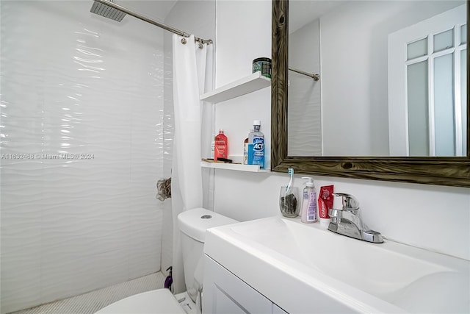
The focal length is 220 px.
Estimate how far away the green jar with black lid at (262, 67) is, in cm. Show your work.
Endpoints: (267, 57), (267, 77)
Actual size ≈ 9.1 cm
Apparent size = 77 − 57 = 20 px
Depth = focal length × actual size / apparent size = 220 × 9.1 / 20 = 100.1 cm
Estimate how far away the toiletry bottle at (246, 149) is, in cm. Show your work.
Endpoints: (250, 130), (245, 164)
Actual size ≈ 17.1 cm
Apparent size = √((250 − 245)² + (164 − 130)²) = 34 px
Depth = focal length × actual size / apparent size = 220 × 17.1 / 34 = 110.6 cm
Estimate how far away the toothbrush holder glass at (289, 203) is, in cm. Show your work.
Endpoints: (290, 186), (290, 217)
Actual size ≈ 12.2 cm
Apparent size = 217 − 186 = 31 px
Depth = focal length × actual size / apparent size = 220 × 12.2 / 31 = 86.6 cm
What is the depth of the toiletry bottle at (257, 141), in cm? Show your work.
Endpoints: (256, 120), (256, 165)
Actual size ≈ 20.8 cm
Apparent size = 165 − 120 = 45 px
Depth = focal length × actual size / apparent size = 220 × 20.8 / 45 = 101.7 cm
